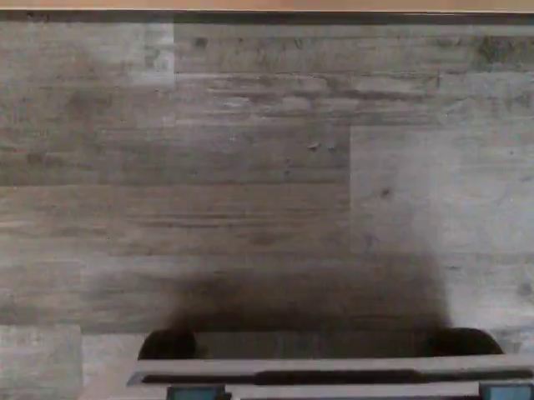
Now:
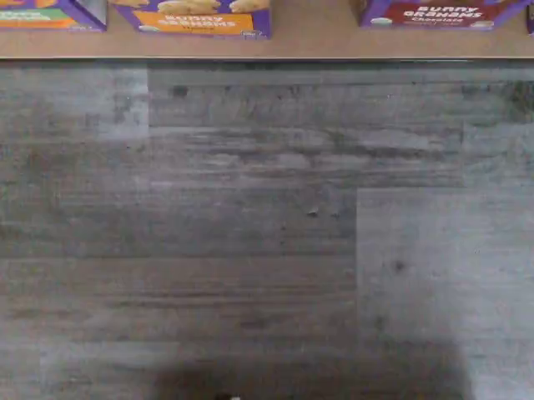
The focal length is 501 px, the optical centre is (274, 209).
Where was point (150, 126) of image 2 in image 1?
[175, 72]
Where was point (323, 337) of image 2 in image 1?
[321, 253]
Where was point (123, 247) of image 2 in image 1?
[152, 175]
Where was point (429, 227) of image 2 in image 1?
[410, 159]
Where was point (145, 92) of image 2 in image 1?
[171, 42]
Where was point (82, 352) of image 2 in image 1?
[117, 265]
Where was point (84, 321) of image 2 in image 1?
[119, 238]
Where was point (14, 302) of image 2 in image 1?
[59, 223]
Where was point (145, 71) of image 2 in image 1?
[171, 24]
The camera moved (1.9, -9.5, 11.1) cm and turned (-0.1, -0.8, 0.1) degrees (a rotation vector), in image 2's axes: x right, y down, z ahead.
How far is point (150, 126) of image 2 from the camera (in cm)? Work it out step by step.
Same point in image 1: (175, 72)
Lens distortion: small
With the camera's turn undone = (175, 72) rotated by (0.1, 0.8, -0.1) degrees = (182, 72)
Shift in y = 72 - 126 = -54 px
Pixels from centre = 72 - 209 = -137 px
Depth = (focal length * move down - pixels from centre * move ahead) / shift = (501 * (-9.5) - (-137) * 11.1) / (-54) = (-4759.5 - (-1520.7)) / (-54) = -3238.8 / (-54) = 60.0 cm
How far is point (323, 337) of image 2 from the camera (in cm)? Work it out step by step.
Same point in image 1: (321, 253)
Lens distortion: small
With the camera's turn undone = (321, 253) rotated by (0.1, 0.8, -0.1) degrees = (328, 252)
Shift in y = 252 - 337 = -85 px
Pixels from centre = 252 - 209 = 43 px
Depth = (focal length * move down - pixels from centre * move ahead) / shift = (501 * (-9.5) - 43 * 11.1) / (-85) = (-4759.5 - 477.3) / (-85) = -5236.8 / (-85) = 61.6 cm
